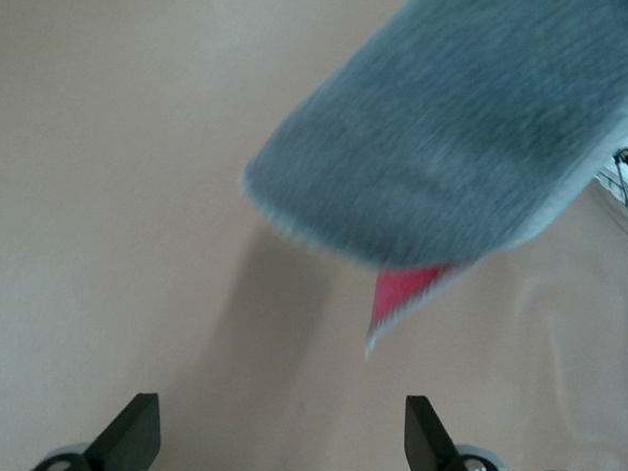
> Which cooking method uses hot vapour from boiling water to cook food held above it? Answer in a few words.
Steaming
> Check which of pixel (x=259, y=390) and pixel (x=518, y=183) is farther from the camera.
pixel (x=259, y=390)
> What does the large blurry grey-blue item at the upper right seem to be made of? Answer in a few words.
Some kind of fabric
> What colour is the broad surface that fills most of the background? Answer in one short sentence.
The background surface is beige.
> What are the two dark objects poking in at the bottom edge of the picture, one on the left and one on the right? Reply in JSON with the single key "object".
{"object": "gripper fingers"}
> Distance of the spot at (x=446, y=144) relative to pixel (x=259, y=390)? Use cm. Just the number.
31.2
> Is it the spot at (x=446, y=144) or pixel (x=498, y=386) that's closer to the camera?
spot at (x=446, y=144)
